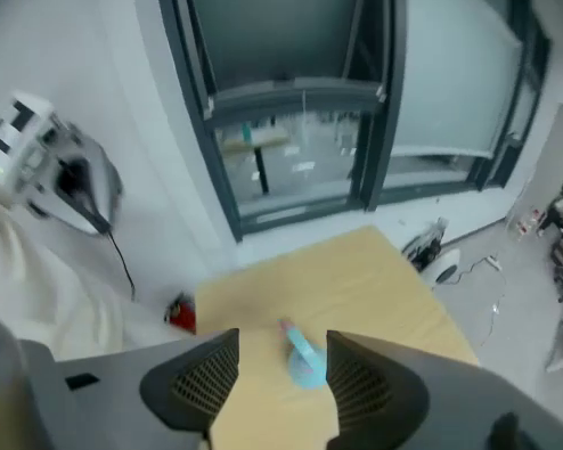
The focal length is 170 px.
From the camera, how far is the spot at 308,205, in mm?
Approximately 1201 millimeters
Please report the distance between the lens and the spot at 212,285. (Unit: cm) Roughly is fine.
Approximately 46 centimeters
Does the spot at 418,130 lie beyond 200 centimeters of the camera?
No
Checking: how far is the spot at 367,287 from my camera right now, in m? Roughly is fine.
Approximately 0.39 meters
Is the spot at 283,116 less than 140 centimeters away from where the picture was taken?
Yes
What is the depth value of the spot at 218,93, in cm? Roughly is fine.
Approximately 61 centimeters
